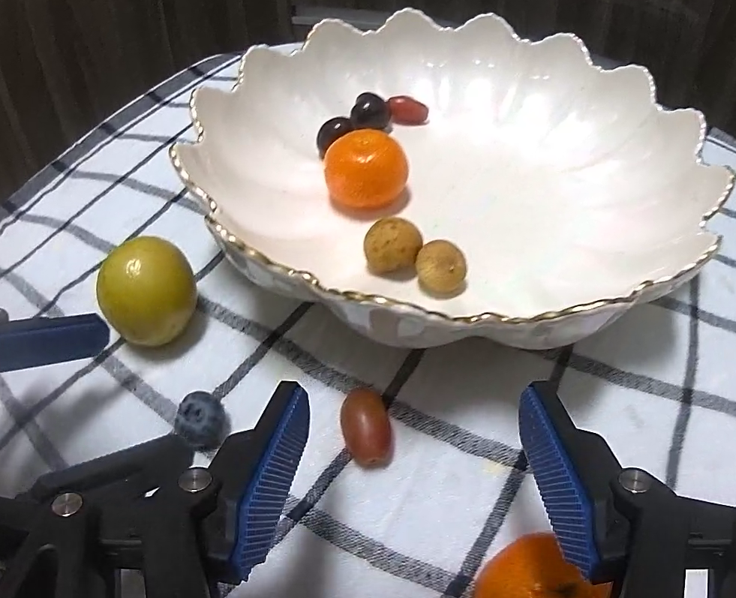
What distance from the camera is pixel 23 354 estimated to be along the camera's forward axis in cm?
13.6

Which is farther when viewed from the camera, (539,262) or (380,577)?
(539,262)

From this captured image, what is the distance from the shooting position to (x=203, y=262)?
236 mm

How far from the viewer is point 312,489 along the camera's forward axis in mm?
158

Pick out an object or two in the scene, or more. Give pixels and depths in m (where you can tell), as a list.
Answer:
- red grape (367, 426): 0.159 m
- green-yellow fruit (147, 289): 0.176 m
- blueberry (199, 419): 0.164 m
- white scalloped bowl (558, 305)

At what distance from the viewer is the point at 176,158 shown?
0.180 metres

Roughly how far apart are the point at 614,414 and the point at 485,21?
28.6 centimetres

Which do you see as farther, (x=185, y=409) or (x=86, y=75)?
(x=86, y=75)

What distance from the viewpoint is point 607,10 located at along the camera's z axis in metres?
0.484

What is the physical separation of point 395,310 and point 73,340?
4.98 inches

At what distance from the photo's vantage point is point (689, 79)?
0.486 m

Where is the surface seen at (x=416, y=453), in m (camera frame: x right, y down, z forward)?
(0.017, 0.058, 0.166)

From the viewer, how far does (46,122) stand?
27.91 inches

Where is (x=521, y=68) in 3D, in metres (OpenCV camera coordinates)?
(0.109, -0.166, 0.291)

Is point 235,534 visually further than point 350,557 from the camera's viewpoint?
No

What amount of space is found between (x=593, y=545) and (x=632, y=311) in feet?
0.550

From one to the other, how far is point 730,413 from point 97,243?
13.75 inches

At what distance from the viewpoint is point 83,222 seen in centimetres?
26.2
